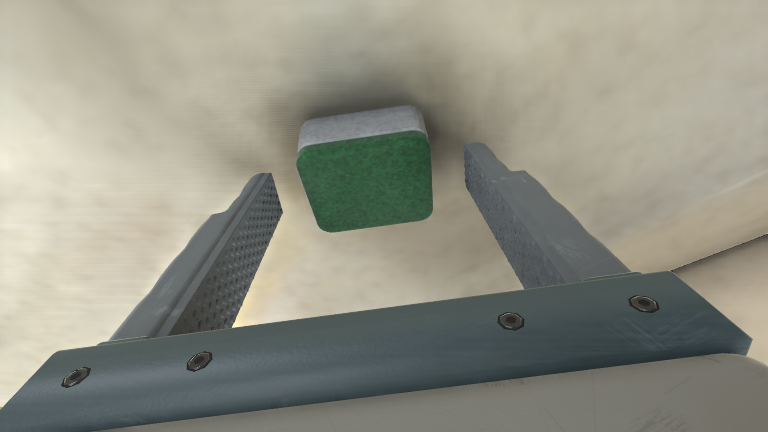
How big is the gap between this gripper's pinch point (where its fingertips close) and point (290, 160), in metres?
0.045

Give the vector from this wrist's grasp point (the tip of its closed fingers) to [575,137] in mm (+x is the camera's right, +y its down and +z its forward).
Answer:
(112, -24, 7)

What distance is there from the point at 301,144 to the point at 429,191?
6.6cm

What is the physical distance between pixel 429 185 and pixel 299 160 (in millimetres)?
63

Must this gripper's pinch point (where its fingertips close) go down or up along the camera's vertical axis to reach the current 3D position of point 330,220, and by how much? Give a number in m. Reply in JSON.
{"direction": "down", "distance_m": 0.022}

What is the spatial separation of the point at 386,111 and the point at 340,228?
6.5cm

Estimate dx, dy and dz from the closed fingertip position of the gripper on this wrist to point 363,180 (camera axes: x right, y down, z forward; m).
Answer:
(-0.002, 0.003, -0.022)

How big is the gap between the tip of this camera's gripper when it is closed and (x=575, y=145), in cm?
11.6

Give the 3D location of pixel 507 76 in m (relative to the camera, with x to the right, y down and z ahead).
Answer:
(0.058, -0.066, 0.185)

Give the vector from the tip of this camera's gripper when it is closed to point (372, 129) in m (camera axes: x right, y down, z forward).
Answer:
(0.002, -0.020, -0.029)

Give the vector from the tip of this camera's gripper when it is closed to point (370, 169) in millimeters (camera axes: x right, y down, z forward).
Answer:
(1, -2, -27)

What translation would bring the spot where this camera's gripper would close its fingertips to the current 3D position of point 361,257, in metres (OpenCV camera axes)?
(-0.009, 0.049, 0.070)

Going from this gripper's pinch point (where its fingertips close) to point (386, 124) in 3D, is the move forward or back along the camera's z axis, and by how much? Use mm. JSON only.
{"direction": "back", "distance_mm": 27}

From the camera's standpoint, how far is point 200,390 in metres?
0.067

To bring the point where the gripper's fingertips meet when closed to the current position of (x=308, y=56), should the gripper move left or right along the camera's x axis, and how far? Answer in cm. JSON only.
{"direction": "left", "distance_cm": 2.6}

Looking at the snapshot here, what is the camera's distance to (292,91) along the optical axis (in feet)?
0.597

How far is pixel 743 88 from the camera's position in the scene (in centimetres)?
19.9

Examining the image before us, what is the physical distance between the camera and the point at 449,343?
69mm

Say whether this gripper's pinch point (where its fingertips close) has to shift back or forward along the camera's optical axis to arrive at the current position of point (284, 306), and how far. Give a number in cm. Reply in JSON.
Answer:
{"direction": "forward", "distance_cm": 11.0}

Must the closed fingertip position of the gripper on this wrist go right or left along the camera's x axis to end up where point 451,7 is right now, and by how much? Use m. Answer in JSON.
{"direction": "right", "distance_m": 0.035}
